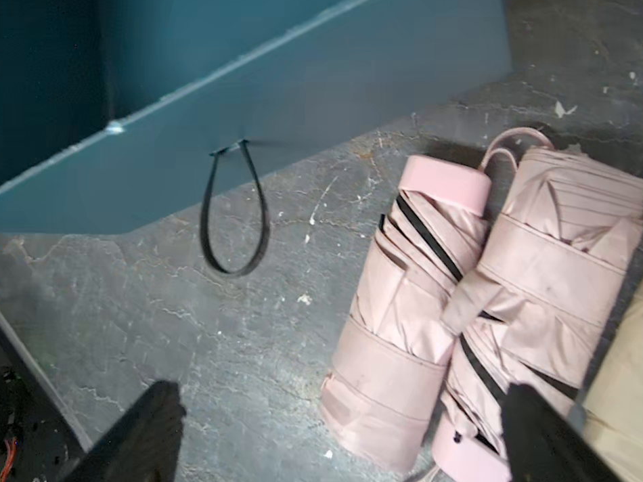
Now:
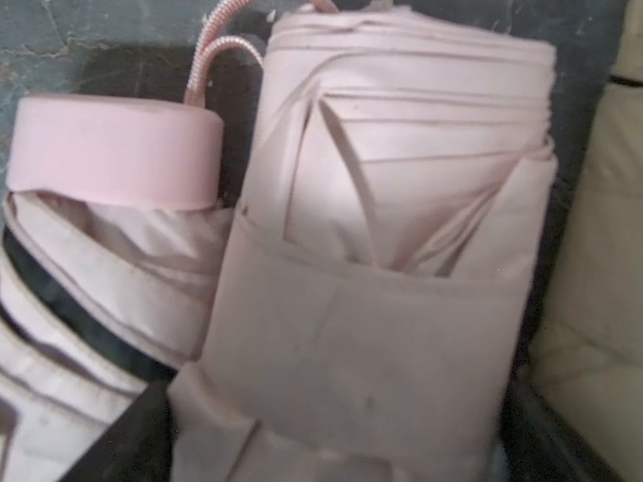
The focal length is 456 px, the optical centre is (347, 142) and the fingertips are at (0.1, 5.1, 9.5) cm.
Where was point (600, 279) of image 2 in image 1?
out of view
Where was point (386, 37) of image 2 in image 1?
[576, 164]
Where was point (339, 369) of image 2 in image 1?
[539, 273]
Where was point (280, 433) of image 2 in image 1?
[513, 291]
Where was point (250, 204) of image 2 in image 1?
[510, 212]
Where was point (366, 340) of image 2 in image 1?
[552, 265]
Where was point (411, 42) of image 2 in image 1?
[587, 168]
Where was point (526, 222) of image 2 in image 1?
[623, 242]
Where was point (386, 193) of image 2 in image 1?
[567, 218]
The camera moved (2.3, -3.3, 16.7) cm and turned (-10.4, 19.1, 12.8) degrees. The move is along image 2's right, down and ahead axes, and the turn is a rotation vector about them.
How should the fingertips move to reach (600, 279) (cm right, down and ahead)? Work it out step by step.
Same point in image 1: out of view, so can't triangulate
Depth: about 9.3 cm
Right of the camera: about 5.2 cm
Down from the camera: about 2.6 cm
Offset = (right, down, depth) - fingertips = (5.2, 2.6, 9.3) - (0.1, 5.1, 9.5) = (5.1, -2.5, -0.2) cm
Would the fingertips close on that exact spot? no
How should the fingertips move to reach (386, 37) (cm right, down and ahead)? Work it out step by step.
Same point in image 1: (576, 164)
Lens distortion: small, but non-square pixels can throw off triangulation
Depth: about 8.1 cm
Right of the camera: about 0.7 cm
Down from the camera: about -1.7 cm
Offset = (right, down, depth) - fingertips = (0.7, -1.7, 8.1) - (0.1, 5.1, 9.5) = (0.6, -6.8, -1.4) cm
Would the fingertips close on that exact spot? no
